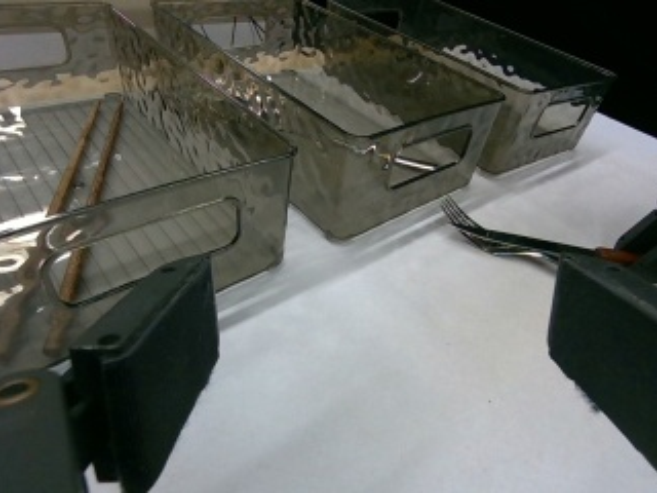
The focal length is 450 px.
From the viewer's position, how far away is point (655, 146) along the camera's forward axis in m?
0.484

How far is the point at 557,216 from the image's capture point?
1.140 feet

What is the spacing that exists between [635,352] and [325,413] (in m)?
0.148

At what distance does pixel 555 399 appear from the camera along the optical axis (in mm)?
217

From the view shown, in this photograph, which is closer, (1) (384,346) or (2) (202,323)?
(2) (202,323)

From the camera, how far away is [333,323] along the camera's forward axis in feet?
0.783

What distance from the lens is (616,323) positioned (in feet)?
0.250

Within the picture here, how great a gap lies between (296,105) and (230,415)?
0.171m

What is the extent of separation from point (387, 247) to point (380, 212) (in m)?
0.024

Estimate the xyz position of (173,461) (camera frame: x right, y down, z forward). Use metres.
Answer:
(-0.060, 0.084, 0.176)

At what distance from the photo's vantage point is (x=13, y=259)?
0.527 ft

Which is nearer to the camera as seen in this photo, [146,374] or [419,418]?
[146,374]

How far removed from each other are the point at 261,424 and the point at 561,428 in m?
0.141

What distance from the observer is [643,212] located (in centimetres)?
37.1

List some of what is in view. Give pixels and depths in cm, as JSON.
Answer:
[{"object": "fork", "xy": [462, 218], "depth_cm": 32.5}]

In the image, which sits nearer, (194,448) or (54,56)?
(194,448)

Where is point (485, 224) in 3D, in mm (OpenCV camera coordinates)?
(117, -16, 326)

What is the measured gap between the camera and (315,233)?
0.293m
